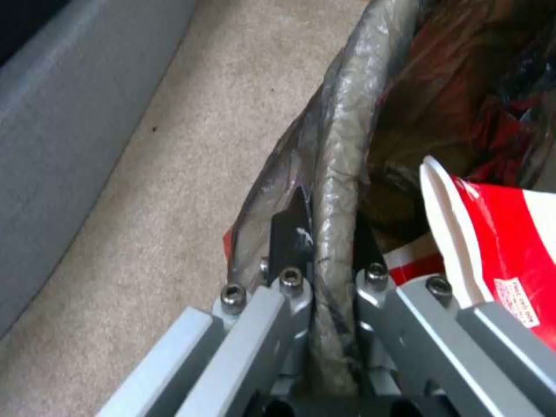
What's the z-distance of the surface at (48, 97) from the camera in mm?

349 millimetres

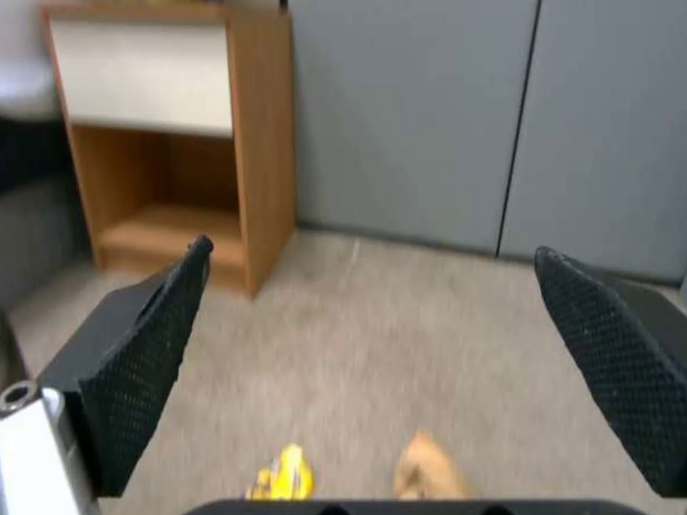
What's the z-distance of the yellow wrapper at (284, 473) from the camera in mm?

470 millimetres

